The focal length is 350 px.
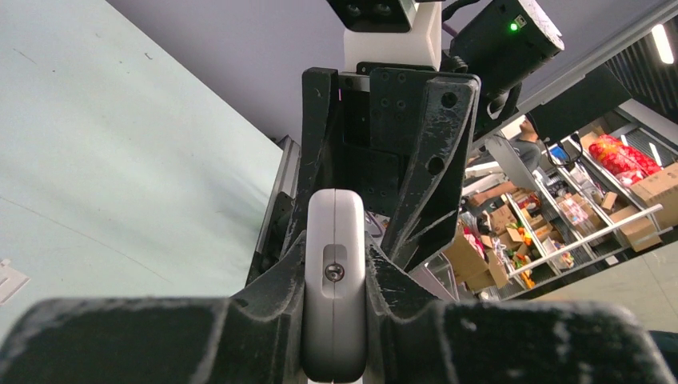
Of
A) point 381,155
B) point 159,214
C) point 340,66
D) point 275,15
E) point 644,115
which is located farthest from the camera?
point 644,115

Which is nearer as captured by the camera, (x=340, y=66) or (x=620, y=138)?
(x=340, y=66)

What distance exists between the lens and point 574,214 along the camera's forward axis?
388.8 cm

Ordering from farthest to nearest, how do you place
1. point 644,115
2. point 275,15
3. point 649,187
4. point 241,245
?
point 644,115 → point 649,187 → point 275,15 → point 241,245

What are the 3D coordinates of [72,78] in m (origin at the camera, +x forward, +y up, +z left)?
(0.468, 0.156, 0.370)

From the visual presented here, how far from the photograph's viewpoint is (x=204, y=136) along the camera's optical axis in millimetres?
611

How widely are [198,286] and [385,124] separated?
1.163ft

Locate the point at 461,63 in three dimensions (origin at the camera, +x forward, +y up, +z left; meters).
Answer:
(0.230, 0.086, -0.081)

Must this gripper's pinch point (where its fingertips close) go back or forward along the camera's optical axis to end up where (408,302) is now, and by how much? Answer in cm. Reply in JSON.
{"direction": "back", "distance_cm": 7.6}

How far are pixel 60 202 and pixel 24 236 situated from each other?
0.168ft

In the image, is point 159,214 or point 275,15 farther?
point 275,15

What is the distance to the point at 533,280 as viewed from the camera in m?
3.853

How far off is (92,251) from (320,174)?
31.0 centimetres

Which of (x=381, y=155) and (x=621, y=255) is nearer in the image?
(x=381, y=155)

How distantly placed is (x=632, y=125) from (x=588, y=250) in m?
1.651

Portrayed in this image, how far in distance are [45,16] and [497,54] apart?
61.7cm

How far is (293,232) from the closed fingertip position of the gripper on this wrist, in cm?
6.2

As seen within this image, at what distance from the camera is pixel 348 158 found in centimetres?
23.0

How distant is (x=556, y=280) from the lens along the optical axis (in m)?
3.697

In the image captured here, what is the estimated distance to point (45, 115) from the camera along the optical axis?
411 millimetres

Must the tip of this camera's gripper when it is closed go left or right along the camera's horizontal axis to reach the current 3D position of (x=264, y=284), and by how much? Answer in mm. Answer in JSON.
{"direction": "left", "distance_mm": 18}

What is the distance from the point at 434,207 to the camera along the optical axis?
203 millimetres

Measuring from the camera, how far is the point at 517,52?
0.704 feet

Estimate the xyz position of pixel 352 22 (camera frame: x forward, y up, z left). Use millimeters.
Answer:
(193, 96, -6)

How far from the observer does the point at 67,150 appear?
16.05 inches

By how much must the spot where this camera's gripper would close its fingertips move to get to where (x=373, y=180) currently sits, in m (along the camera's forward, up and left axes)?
(0.078, 0.027, -0.023)

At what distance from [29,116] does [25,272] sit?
19.5 cm
